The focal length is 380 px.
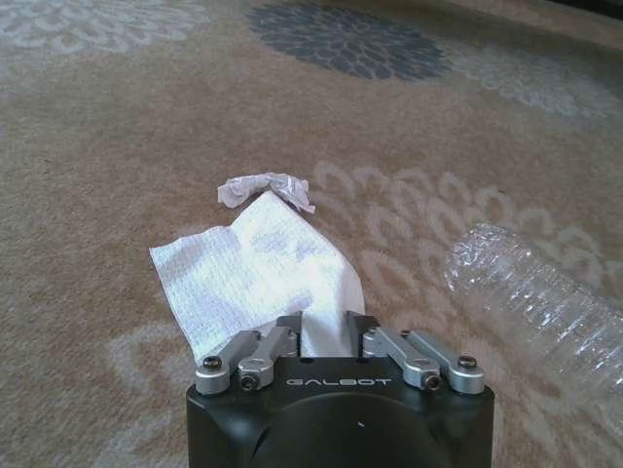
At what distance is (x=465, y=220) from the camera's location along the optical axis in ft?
1.165

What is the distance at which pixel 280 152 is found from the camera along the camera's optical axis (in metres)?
0.382

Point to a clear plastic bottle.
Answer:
(545,303)

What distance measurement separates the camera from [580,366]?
24.9 cm

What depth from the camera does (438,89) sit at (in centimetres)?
57.5

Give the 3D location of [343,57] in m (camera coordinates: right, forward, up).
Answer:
(0.058, 0.602, 0.286)

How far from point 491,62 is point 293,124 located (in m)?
0.509

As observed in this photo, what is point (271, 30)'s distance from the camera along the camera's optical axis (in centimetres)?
63.3

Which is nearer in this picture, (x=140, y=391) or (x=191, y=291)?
(x=140, y=391)

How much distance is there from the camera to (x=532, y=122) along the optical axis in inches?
21.52

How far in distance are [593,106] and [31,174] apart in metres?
0.799

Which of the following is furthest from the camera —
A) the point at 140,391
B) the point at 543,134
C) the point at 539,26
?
the point at 539,26

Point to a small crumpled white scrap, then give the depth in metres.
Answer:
(263, 184), 0.319 metres

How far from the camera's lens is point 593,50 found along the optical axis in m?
0.934

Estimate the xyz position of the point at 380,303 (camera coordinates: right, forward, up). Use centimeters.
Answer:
(5.2, 27.0, -4.7)

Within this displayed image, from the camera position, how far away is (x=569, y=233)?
36.9 cm

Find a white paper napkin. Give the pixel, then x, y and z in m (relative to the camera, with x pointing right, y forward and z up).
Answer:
(248, 274), at (-0.039, 0.259, -0.025)

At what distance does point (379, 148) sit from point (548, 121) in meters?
0.320

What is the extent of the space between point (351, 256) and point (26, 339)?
8.42 inches

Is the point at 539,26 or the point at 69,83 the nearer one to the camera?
the point at 69,83
